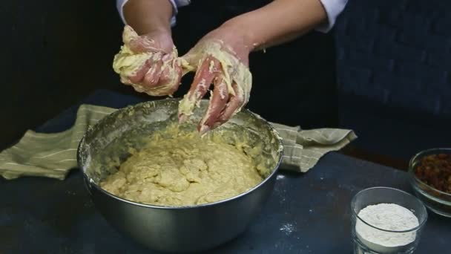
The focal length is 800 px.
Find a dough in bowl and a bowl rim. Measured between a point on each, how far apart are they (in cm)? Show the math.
Dough in bowl: pixel (183, 171), depth ≈ 111.3 cm
Bowl rim: pixel (189, 206), depth ≈ 97.0 cm
Offset across the image ≈ 3.7 cm
Depth offset = 111.3 - 97.0 = 14.3 cm
Total distance = sqrt(offset across the image^2 + depth offset^2) = sqrt(3.7^2 + 14.3^2) = 14.8 cm
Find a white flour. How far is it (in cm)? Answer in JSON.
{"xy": [386, 223], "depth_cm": 106.0}
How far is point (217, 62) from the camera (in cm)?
105.2
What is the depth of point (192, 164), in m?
1.13
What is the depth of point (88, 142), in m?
1.14
